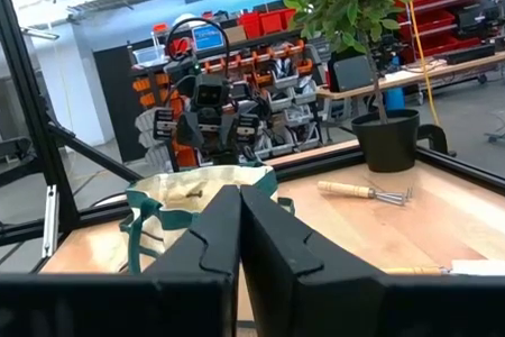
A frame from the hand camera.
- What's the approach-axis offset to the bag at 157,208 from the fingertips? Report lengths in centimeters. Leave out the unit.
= 23.8
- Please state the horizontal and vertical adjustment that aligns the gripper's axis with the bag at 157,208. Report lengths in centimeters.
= 5.6 left, 15.0 down
